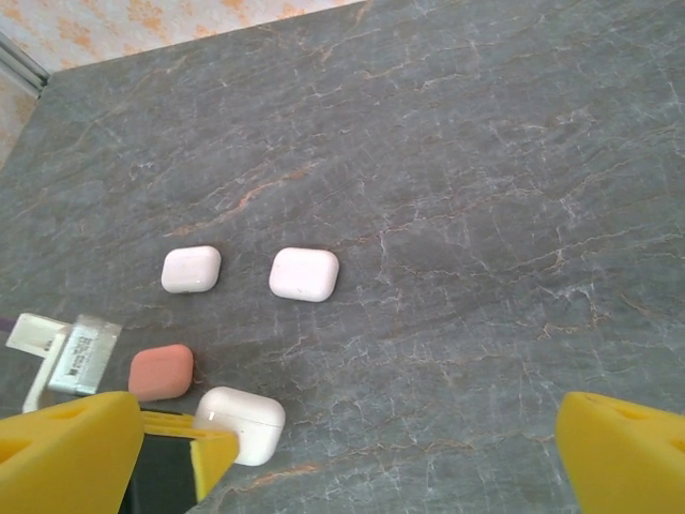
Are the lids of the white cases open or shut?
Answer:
Shut
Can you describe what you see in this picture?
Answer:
A few small rounded cases, three white and one coral-pink, lie on a grey marble-patterned surface, with a pale cable-like item at the left and yellow gripper fingers at the bottom edges.
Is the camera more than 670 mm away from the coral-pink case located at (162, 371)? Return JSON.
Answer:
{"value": false}
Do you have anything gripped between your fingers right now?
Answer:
No, my yellow fingers are spread apart and nothing is gripped between them.
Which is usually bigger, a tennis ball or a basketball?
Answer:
A basketball is much bigger than a tennis ball.
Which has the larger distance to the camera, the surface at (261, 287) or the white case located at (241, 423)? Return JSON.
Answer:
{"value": "surface at (261, 287)"}
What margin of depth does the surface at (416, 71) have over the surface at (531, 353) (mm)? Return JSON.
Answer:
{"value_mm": 143}
